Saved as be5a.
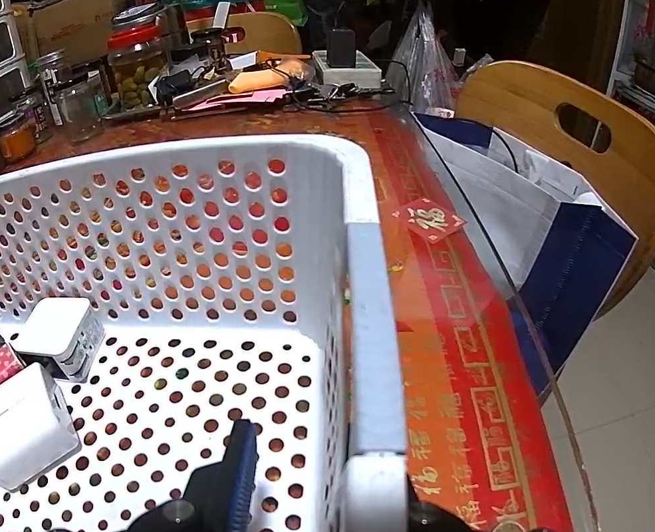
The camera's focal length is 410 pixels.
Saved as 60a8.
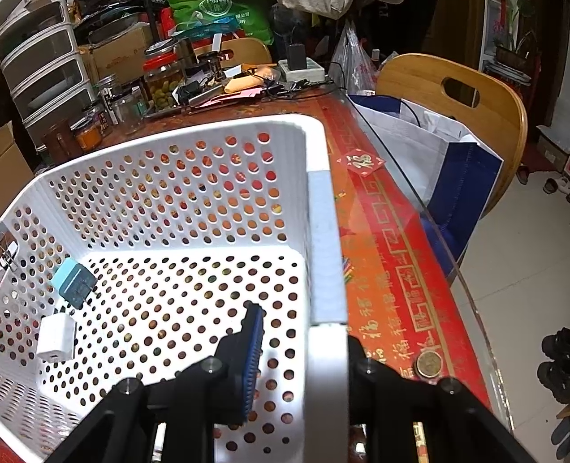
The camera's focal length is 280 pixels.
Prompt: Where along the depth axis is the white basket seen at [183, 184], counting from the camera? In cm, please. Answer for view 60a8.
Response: Approximately 20.6 cm.

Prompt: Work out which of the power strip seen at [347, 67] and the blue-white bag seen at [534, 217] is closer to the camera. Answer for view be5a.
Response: The blue-white bag is the nearer one.

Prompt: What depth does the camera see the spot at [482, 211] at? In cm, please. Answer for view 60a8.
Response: Roughly 40.9 cm from the viewpoint.

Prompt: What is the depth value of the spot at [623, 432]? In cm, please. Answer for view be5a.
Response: Roughly 94.4 cm.

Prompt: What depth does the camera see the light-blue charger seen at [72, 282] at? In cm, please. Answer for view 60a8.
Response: The depth is 21.3 cm.

